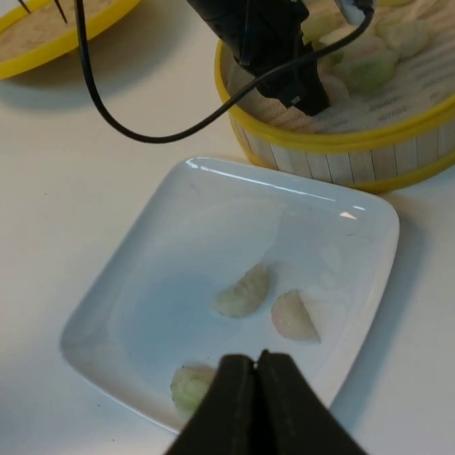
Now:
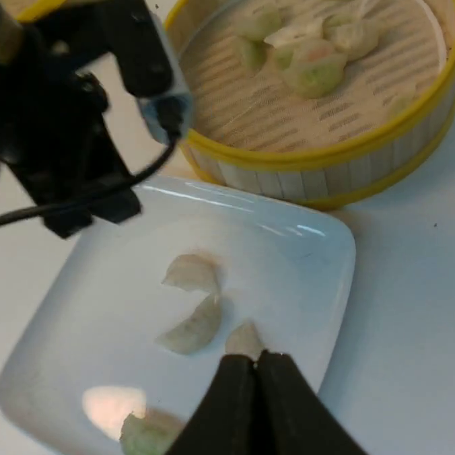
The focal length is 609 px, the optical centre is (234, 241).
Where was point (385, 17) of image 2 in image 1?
[436, 21]
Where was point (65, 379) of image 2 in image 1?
[124, 335]
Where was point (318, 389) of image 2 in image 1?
[357, 354]
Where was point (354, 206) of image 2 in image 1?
[400, 191]
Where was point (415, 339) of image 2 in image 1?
[452, 311]
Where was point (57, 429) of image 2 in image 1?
[114, 378]
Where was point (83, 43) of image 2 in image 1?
moved
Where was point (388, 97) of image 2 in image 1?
[436, 91]
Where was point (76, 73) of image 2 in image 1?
moved
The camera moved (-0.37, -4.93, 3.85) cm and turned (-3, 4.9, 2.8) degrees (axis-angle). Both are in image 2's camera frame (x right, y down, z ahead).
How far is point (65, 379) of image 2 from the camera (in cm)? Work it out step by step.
Same point in image 1: (124, 335)
Lens distortion: small
Corrected for the turn = (124, 335) rotated by (3, -4.9, -2.8) degrees = (74, 311)
Shift in y = 311 - 379 = -68 px
Pixels from centre = 311 - 241 = 70 px
Depth = (focal length · move down - pixels from centre · move ahead) / shift = (609 · (-4.93) - 70 · 3.85) / (-68) = (-3002.37 - 269.5) / (-68) = -3271.87 / (-68) = 48.1 cm
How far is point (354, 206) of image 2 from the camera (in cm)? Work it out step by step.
Same point in image 1: (400, 191)
Lens distortion: small
Corrected for the turn = (400, 191) rotated by (3, -4.9, -2.8) degrees = (343, 153)
Shift in y = 153 - 206 = -53 px
Pixels from centre = 153 - 241 = -88 px
Depth = (focal length · move down - pixels from centre · move ahead) / shift = (609 · (-4.93) - (-88) · 3.85) / (-53) = (-3002.37 - (-338.8)) / (-53) = -2663.57 / (-53) = 50.3 cm
